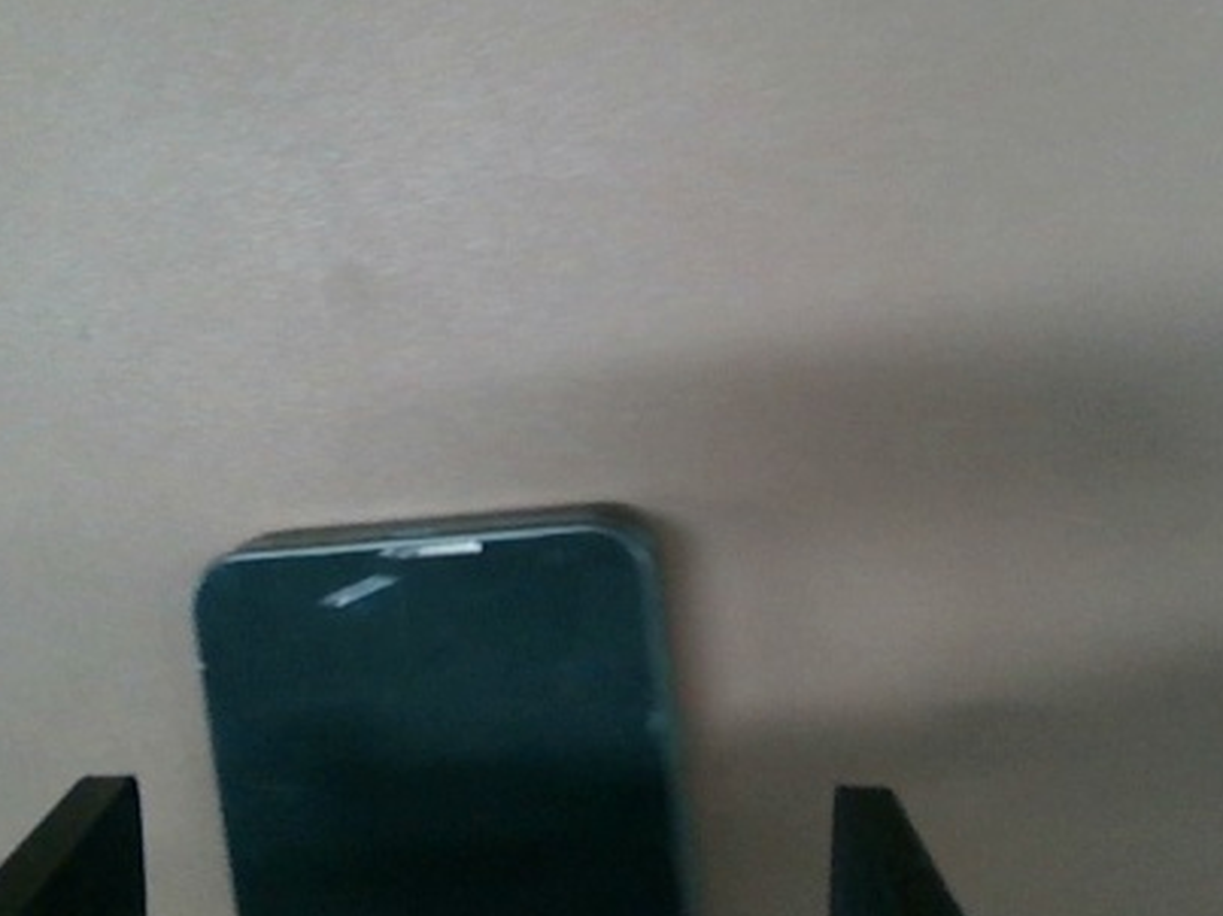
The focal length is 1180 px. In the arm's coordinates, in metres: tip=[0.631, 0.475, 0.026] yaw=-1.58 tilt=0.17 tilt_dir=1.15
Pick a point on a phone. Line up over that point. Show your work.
Phone: pixel (450, 787)
Spot straight below the gripper: (520, 770)
Gap right in the image ≈ -0.011 m
Gap up in the image ≈ -0.003 m
Image right, in the arm's axes = (cos(yaw), sin(yaw)) = (cos(-1.58), sin(-1.58)) = (-0.009, -1.000)
Image up, in the arm's axes = (-sin(yaw), cos(yaw)) = (1.000, -0.009)
Move = gap right × image right + gap up × image up = -0.011 × (-0.009, -1.000) + (-0.003) × (1.000, -0.009) = (-0.003, 0.011) m
New position = tip + move = (0.631, 0.475) + (-0.003, 0.011) = (0.628, 0.486) m
Length of the move = √((-0.003)² + 0.011²) = 0.011 m
Already lined up (within 0.02 m)? 0.011 < 0.02, so yes
